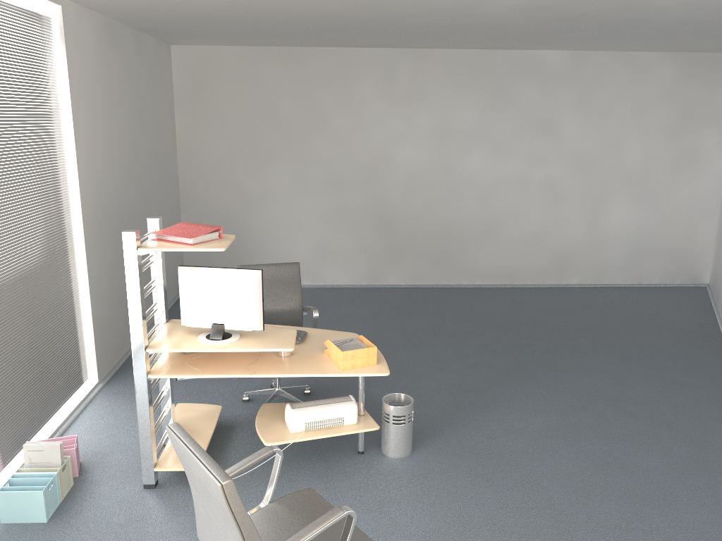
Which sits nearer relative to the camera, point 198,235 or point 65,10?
point 198,235

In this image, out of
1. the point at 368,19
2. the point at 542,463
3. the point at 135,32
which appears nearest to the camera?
the point at 542,463

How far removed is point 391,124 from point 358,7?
303 cm

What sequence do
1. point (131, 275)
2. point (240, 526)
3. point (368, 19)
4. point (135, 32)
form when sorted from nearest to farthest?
point (240, 526), point (131, 275), point (368, 19), point (135, 32)

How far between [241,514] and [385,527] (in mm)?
1580

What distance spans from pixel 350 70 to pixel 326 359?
4.80 m

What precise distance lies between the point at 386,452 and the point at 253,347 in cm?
123

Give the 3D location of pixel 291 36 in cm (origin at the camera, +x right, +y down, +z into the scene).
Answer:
(-73, -246, 658)

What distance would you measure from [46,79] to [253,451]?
2939mm

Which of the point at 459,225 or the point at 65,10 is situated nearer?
the point at 65,10

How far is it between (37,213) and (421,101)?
4.86 metres

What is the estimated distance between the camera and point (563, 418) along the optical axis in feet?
15.4

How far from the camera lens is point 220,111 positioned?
7.64 meters

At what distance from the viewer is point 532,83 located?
25.3 ft

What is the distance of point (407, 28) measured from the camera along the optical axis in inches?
231

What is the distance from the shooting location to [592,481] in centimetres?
387

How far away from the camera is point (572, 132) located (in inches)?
311

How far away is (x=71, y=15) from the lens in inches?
182

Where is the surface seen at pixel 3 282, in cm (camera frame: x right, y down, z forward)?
(-216, 7, 378)

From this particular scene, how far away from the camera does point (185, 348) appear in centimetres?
356

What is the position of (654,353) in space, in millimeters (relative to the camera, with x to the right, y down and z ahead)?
(2809, 799, 5981)

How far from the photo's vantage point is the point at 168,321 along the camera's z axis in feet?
13.2

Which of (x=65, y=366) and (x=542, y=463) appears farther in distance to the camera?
(x=65, y=366)
